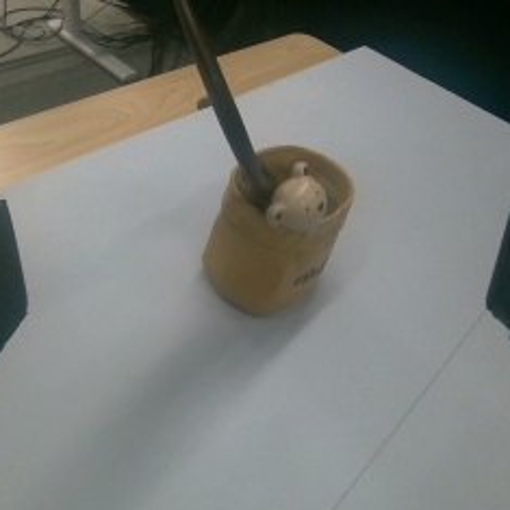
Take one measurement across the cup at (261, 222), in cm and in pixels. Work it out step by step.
True span ≈ 6.7 cm
Endpoints: (222, 206), (327, 251)
Span in the image = √((327 - 222)² + (251 - 206)²) = 114 px
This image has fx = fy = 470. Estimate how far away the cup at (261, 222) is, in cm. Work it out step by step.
Depth = focal length × true span / span in the image = 470 × 6.7 / 114 = 27.6 cm
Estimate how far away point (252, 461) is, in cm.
24.1
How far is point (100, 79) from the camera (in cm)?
163.7
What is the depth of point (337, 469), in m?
0.245
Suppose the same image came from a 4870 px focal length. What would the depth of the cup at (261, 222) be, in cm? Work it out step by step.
Depth = focal length × true span / span in the image = 4870 × 6.7 / 114 = 286.2 cm
